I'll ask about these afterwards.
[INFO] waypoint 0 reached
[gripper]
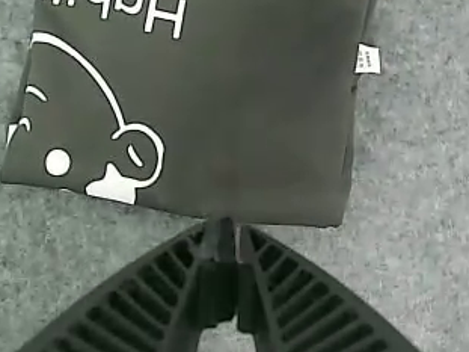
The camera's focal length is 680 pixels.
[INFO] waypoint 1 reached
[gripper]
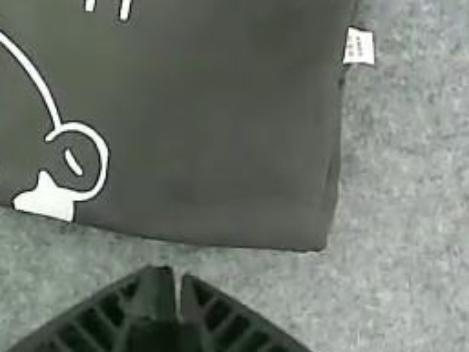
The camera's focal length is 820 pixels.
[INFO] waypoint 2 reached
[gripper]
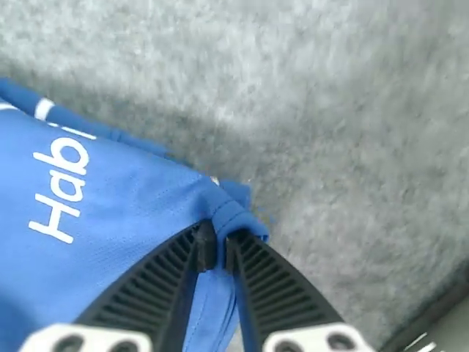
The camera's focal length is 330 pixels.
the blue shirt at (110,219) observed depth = 0.141 m
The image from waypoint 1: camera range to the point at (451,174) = 0.370 m
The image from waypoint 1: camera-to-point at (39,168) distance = 0.295 m
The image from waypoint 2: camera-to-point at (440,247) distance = 0.167 m
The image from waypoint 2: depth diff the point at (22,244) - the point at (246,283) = 0.048 m
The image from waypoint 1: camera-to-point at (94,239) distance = 0.317 m
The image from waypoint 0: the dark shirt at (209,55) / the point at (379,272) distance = 0.143 m
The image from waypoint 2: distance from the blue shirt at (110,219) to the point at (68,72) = 0.066 m
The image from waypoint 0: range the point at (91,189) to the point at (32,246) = 0.038 m
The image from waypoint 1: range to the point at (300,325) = 0.343 m
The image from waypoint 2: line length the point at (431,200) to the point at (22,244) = 0.189 m
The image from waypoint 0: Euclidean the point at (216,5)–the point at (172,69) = 0.037 m
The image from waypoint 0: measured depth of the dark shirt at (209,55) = 0.319 m
